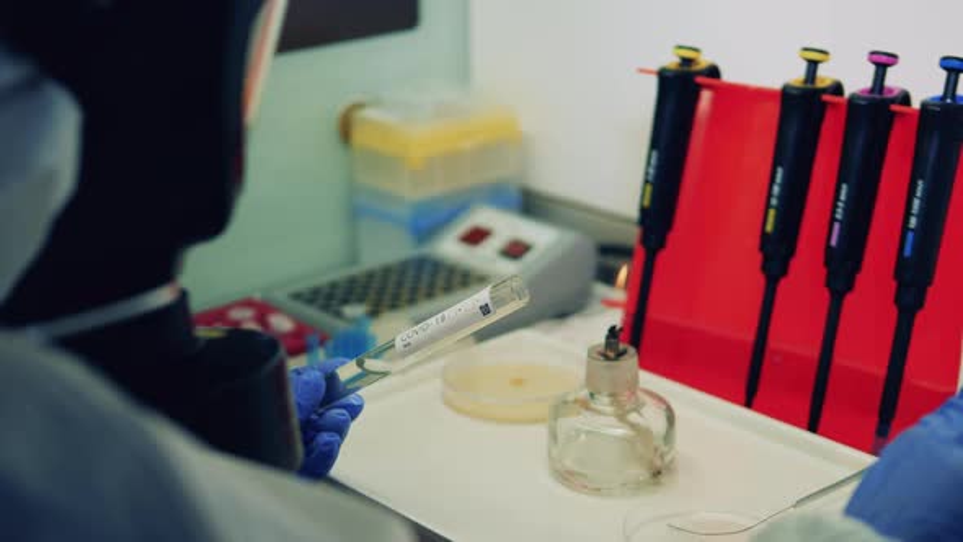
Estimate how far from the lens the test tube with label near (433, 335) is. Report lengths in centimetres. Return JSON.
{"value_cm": 102.9}
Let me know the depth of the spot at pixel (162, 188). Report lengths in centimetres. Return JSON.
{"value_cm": 77.0}
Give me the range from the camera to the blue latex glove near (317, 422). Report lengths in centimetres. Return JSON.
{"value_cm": 104.0}
